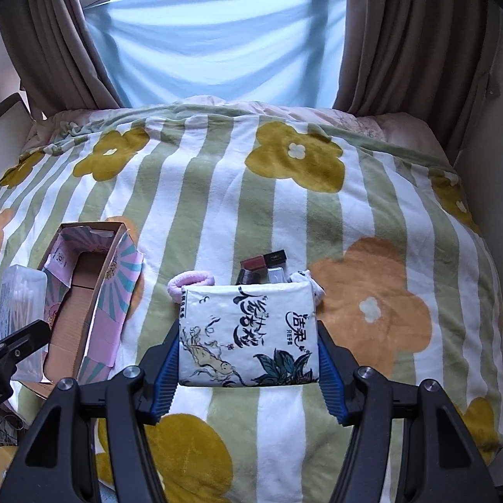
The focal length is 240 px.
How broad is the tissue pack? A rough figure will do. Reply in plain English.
Somewhere near 0.06 metres.

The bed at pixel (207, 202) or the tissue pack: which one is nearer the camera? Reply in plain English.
The tissue pack is nearer.

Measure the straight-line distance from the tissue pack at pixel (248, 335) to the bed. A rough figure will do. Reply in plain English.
Looks like 0.44 metres.

